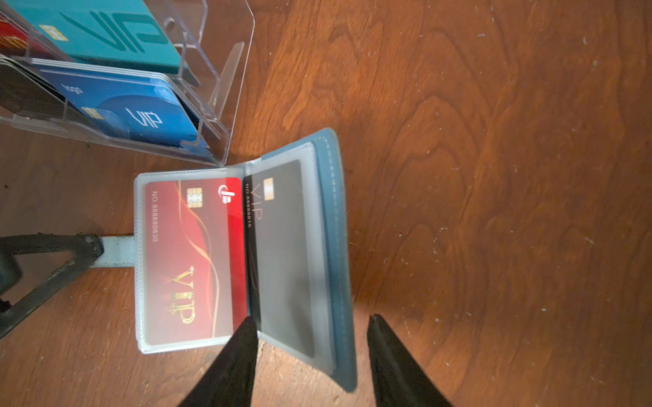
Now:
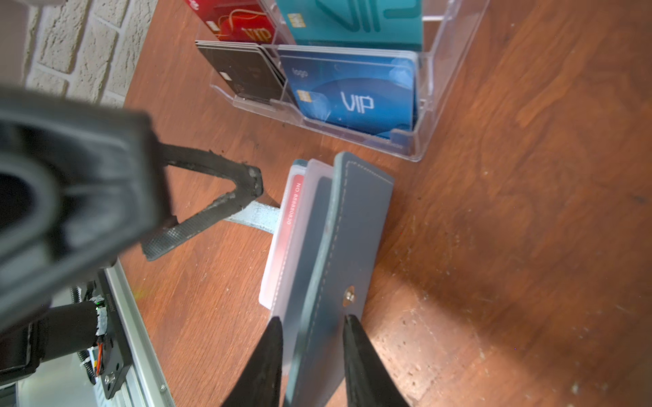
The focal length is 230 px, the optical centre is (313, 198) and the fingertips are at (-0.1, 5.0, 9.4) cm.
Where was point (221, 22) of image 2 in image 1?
out of view
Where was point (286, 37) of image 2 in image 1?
[50, 49]
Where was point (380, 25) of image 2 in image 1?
[142, 47]
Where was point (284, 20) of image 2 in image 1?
[39, 31]
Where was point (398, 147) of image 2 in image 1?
[201, 155]
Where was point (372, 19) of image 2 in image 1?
[131, 40]
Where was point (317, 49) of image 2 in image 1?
[77, 65]
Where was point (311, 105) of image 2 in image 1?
[106, 122]
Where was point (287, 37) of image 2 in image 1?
[52, 49]
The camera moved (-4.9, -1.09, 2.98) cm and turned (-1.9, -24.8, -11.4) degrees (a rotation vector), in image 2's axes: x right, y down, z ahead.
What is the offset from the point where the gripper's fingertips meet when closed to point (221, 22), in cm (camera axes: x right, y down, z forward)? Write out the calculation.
Same point in image 1: out of view, so can't triangulate
Depth by eye: about 17.7 cm
Right of the camera: about -7.0 cm
Down from the camera: about -12.8 cm
From the fingertips = (right, down, depth) - fingertips = (-7.0, -12.8, 17.7) - (-0.1, 5.0, 9.4) = (-6.9, -17.8, 8.3) cm
Is that point where the fingertips would close? no
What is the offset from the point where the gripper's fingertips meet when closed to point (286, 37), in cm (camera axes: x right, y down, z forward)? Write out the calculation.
Same point in image 1: (50, 49)
Lens distortion: small
Without the rotation = (50, 49) rotated by (1.9, 24.8, 11.4) degrees = (231, 51)
Disparity in x = 231 - 286 = -55 px
Pixels from centre = 231 - 313 = -82 px
Depth = (focal length * move right - pixels from centre * move ahead) / disparity = (230 * (-4.9) - (-82) * 2.98) / (-55) = (-1127 - (-244.36)) / (-55) = -882.64 / (-55) = 16.0 cm
Right of the camera: about -1.9 cm
Down from the camera: about -10.5 cm
From the fingertips = (right, down, depth) - fingertips = (-1.9, -10.5, 16.0) - (-0.1, 5.0, 9.4) = (-1.8, -15.5, 6.6) cm
Is that point where the fingertips would close? no
